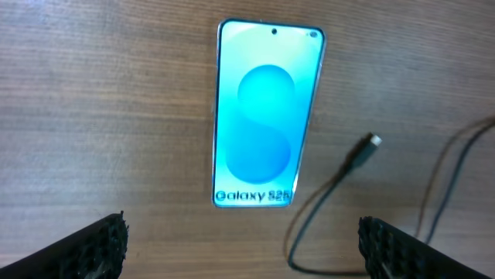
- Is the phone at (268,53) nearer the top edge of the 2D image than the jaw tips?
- Yes.
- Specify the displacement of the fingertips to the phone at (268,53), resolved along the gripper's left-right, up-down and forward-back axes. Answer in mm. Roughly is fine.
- 14 millimetres right, 51 millimetres up, 104 millimetres forward.
